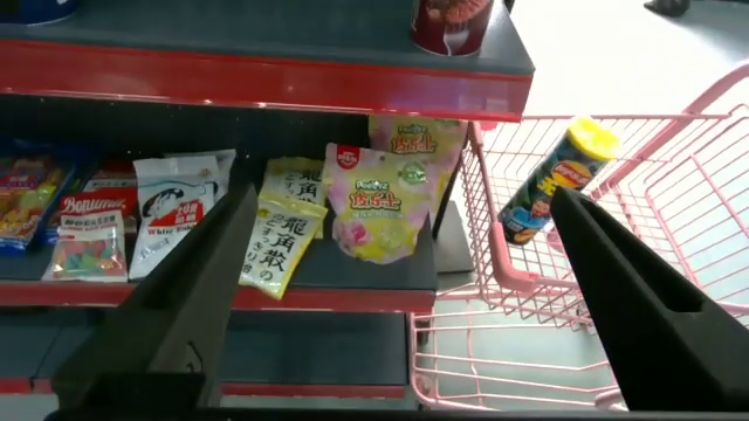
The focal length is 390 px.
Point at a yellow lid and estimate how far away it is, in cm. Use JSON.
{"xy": [593, 139], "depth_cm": 46.0}
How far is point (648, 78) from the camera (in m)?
2.222
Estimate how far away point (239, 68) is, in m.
0.306
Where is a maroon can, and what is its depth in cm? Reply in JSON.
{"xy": [451, 21], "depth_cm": 30.0}
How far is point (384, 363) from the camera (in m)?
0.957
